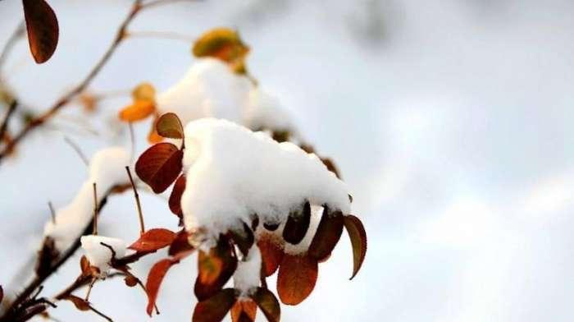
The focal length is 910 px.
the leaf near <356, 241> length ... 1.0 inches.
